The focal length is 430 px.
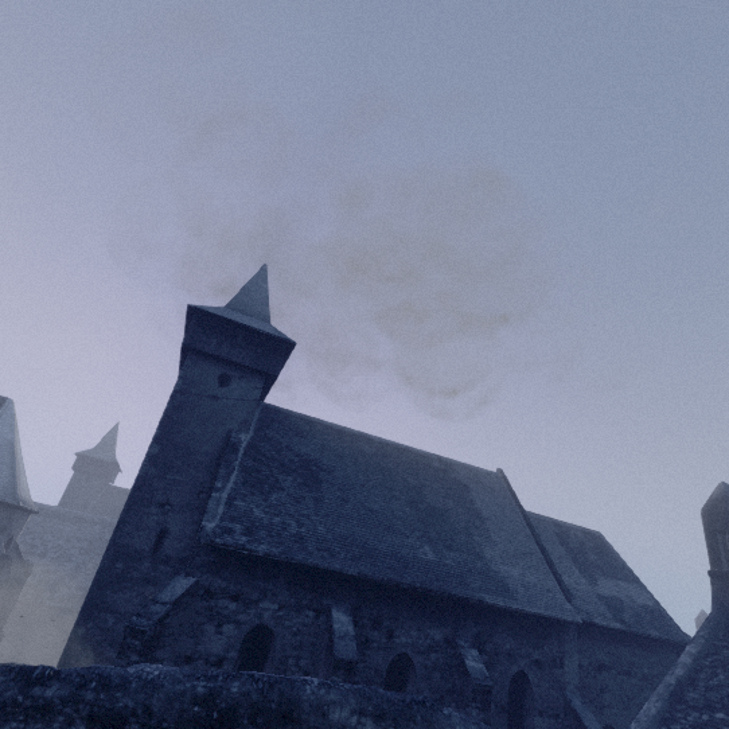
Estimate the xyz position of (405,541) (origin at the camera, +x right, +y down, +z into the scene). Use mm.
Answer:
(1415, 6250, 14693)

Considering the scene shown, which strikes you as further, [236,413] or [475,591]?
[236,413]

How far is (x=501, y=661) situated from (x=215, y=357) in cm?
1452

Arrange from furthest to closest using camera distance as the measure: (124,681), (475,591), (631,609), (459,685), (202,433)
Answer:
(631,609)
(202,433)
(475,591)
(459,685)
(124,681)

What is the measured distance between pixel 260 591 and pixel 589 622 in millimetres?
11886

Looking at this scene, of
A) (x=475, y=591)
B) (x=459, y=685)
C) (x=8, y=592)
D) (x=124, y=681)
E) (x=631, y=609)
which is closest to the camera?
(x=124, y=681)

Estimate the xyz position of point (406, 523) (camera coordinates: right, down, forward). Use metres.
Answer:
(1.54, 5.94, 15.52)

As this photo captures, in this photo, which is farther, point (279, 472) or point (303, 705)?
point (279, 472)

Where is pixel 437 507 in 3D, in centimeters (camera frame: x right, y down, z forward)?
(295, 589, 1713)

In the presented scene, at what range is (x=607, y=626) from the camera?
15231mm

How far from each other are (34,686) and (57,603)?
26918mm

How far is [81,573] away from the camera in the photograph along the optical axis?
29290 millimetres

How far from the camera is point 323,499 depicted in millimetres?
14801

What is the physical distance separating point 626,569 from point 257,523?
58.1ft

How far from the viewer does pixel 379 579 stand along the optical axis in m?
12.5

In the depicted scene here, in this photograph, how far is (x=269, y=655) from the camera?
11.3 metres

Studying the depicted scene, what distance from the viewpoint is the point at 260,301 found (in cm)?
1982

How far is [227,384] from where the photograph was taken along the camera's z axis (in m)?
16.5

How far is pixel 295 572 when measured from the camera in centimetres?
1223

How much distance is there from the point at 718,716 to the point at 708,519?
721 centimetres

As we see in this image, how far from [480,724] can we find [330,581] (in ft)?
17.6

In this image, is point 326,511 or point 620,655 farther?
point 620,655

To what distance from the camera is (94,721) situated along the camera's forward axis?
6538mm
